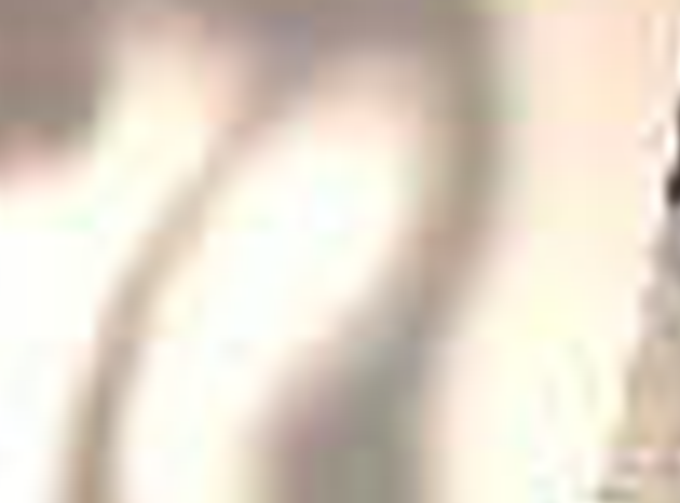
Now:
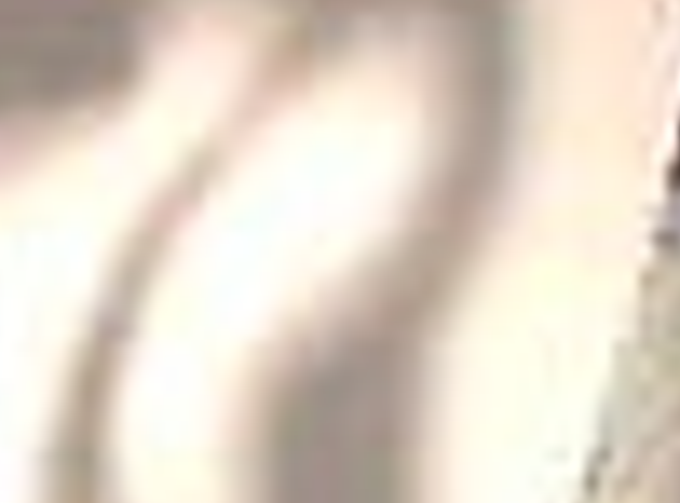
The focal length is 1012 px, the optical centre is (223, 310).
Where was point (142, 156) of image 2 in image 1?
[131, 212]
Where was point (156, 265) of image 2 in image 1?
[152, 320]
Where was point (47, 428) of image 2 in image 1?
[57, 490]
